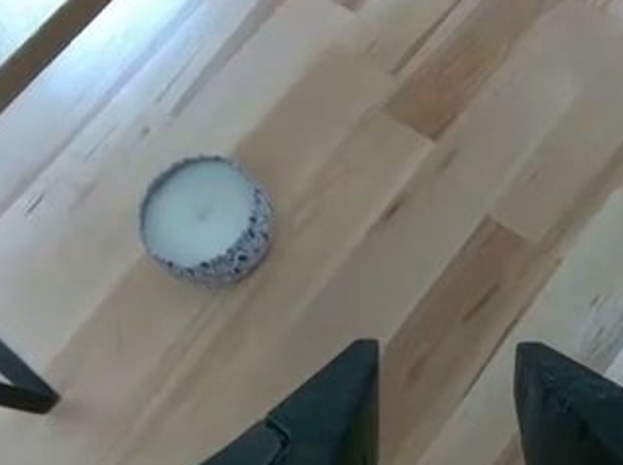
Prompt: The round candle bowl is how far from the camera? [cm] No need to be exact. Tell me briefly.
Response: Depth: 31 cm.

Prompt: Please work out how wide the round candle bowl is. [cm] No need to be exact. Answer in a sentence.
Response: My estimate is 7 cm.

